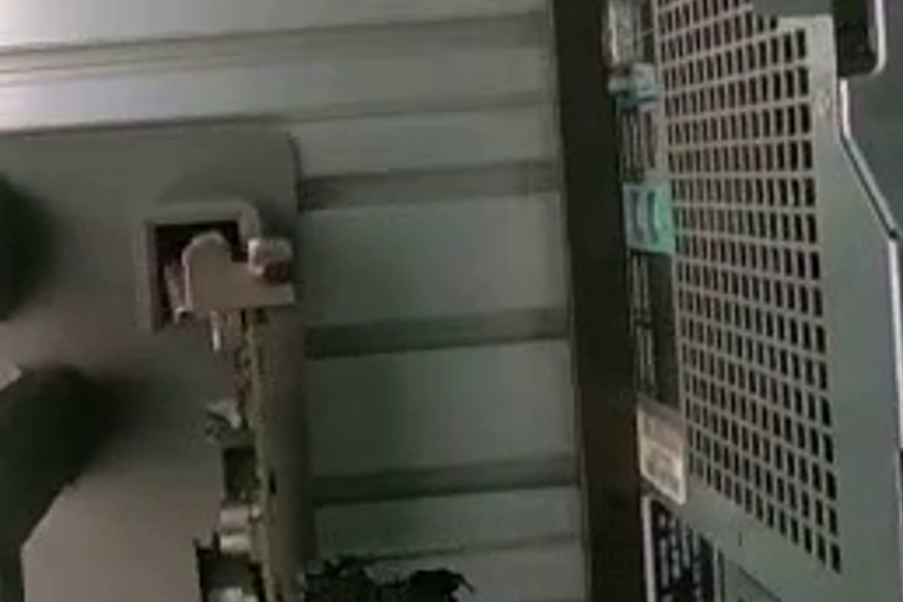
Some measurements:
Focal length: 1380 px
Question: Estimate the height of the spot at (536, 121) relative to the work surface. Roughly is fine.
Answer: 0 cm

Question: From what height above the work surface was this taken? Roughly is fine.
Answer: 37 cm

